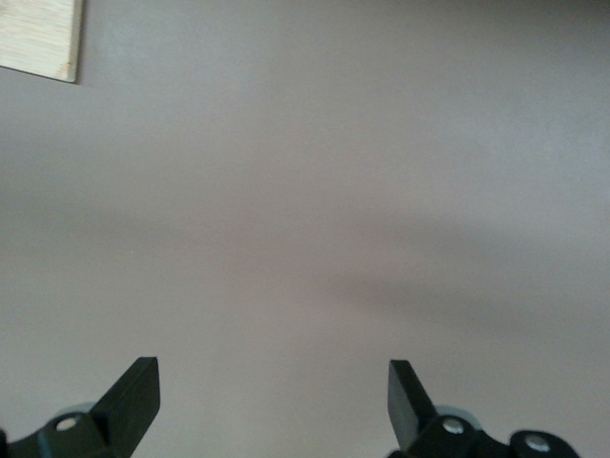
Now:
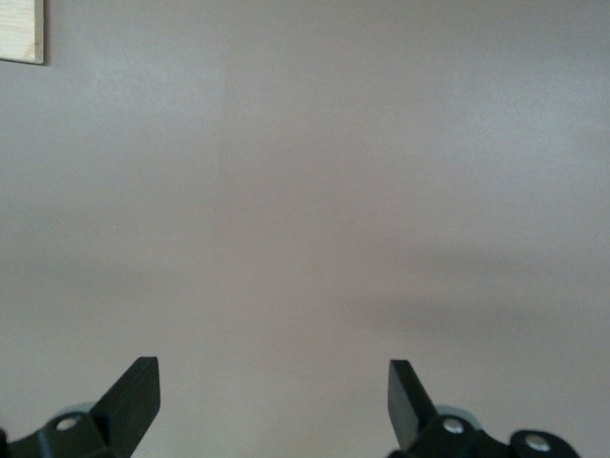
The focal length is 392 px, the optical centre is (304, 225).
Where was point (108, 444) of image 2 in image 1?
on the gripper
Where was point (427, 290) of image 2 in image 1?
[436, 337]
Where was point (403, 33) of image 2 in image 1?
[445, 90]
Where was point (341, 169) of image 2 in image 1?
[367, 217]
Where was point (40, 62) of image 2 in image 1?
[72, 80]
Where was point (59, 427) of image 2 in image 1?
on the gripper
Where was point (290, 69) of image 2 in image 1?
[328, 113]
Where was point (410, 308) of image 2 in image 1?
[419, 352]
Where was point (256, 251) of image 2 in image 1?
[275, 287]
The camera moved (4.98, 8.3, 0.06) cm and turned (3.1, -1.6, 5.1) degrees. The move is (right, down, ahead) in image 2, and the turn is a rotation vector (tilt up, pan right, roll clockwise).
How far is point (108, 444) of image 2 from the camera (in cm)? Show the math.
Match in image 1: it moves with the camera, so can't triangulate
Depth ≈ 11.5 cm
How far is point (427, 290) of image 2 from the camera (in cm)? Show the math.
Match in image 1: (436, 337)
Lens distortion: small
With the camera's turn undone = (436, 337) rotated by (-3.1, 1.6, -5.1) degrees = (461, 348)
Shift in y = 348 − 290 = 58 px
Pixels from centre = 348 − 225 = 123 px
Depth = (focal length × move down − pixels from centre × move ahead) ÷ shift = (392 × 8.3 − 123 × 0.06) ÷ 58 = (3253.6 − 7.38) ÷ 58 = 3246.22 ÷ 58 = 56.0 cm
